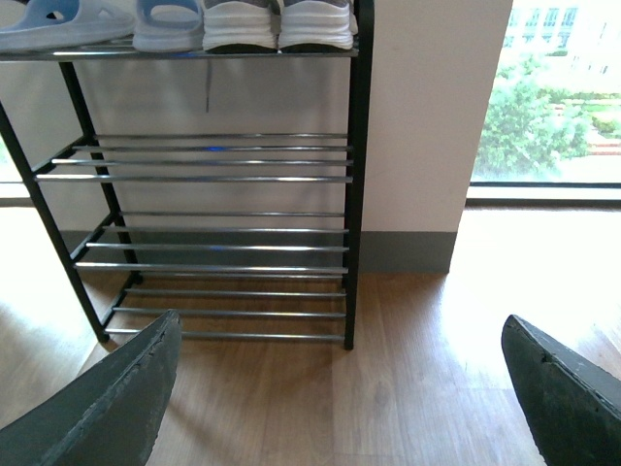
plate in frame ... False
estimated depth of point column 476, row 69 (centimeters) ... 67.1
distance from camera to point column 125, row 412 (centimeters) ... 7.4
